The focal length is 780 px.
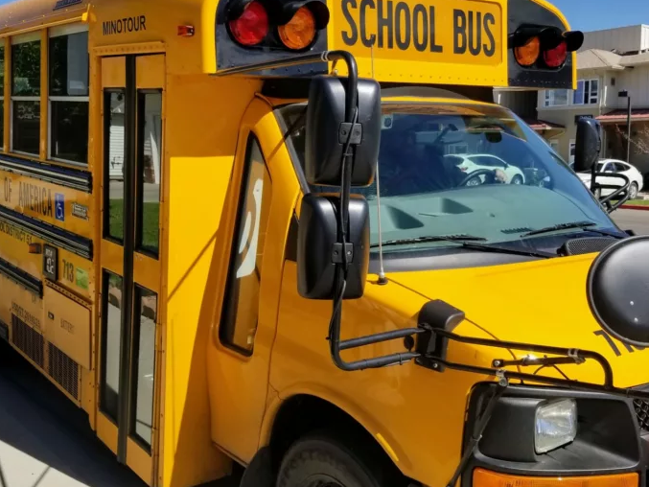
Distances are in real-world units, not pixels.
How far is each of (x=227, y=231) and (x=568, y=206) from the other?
1481 mm

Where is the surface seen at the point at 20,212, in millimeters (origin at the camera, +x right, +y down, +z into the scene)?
(-2017, -206, 5110)

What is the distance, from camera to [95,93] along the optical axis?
3.92 meters

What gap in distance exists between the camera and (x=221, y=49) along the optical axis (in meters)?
3.07

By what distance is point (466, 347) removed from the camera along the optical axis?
2304 mm

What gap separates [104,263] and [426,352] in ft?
7.10

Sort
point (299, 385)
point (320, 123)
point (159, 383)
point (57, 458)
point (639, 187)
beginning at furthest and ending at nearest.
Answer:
point (639, 187), point (57, 458), point (159, 383), point (299, 385), point (320, 123)

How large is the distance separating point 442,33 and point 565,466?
209 cm

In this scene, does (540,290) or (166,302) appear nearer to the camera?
(540,290)

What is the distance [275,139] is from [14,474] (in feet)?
8.91

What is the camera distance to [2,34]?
5.01 meters

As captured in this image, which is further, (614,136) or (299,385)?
(614,136)

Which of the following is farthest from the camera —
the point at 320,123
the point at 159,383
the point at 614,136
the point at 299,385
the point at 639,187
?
the point at 614,136

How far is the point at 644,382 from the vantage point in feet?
7.81

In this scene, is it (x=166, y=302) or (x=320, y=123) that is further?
(x=166, y=302)

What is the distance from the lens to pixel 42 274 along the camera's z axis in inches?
188

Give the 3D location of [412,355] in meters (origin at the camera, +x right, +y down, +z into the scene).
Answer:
(0.26, 0.34, 2.38)

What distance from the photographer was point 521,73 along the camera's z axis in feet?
13.1

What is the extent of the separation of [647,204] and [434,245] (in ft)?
82.2

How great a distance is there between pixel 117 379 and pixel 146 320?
0.54 m

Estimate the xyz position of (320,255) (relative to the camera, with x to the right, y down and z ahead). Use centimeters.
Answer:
(-1, 3, 226)

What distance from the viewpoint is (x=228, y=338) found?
3.40 m

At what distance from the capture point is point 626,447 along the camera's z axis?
2.35 meters
